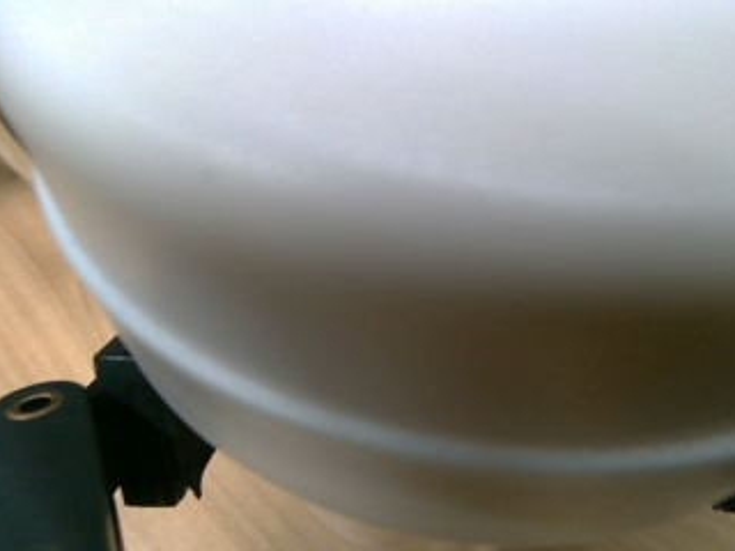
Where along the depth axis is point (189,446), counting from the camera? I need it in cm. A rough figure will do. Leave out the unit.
8
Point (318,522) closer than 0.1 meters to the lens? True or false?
false
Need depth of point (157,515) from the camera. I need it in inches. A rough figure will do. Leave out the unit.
6
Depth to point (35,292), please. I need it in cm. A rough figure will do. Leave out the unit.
22
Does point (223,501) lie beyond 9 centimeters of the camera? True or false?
true
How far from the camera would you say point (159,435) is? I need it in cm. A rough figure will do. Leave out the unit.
8
